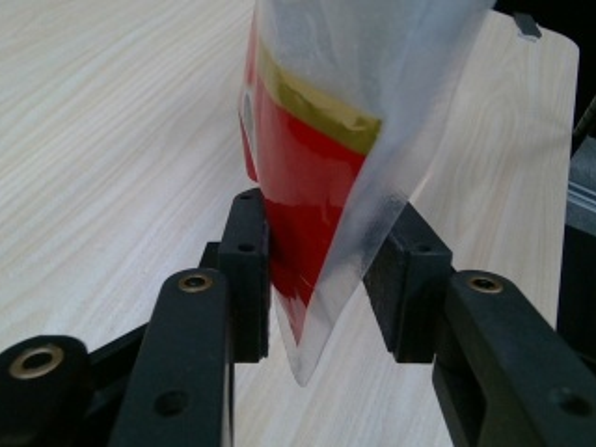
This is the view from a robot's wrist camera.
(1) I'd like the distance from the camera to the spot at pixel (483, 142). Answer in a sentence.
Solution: The spot at pixel (483, 142) appears at a camera distance of 31.6 cm.
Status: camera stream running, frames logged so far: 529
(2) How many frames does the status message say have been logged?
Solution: 529 frames
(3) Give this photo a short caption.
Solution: Gripper holding a plastic package
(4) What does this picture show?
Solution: It shows a red, gold and translucent plastic package held between the black fingers of a gripper above a light wood-grain surface.
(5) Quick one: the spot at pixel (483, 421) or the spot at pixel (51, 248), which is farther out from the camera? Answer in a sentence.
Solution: As for the spot at pixel (51, 248) and the spot at pixel (483, 421), the farther away is the spot at pixel (51, 248).
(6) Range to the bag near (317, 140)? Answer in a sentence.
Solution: Measured from the camera, the bag near (317, 140) is 7.0 cm away.
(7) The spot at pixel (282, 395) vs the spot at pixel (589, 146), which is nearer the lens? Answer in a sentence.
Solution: In the comparison between the spot at pixel (282, 395) and the spot at pixel (589, 146), the closer to the camera is the spot at pixel (282, 395).
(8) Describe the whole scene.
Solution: A black two-fingered gripper is closed around a plastic package with red, gold and clear or whitish areas. Behind it is a pale surface with a wood-grain pattern. The area beyond the surface's edge on the right is mostly dark.
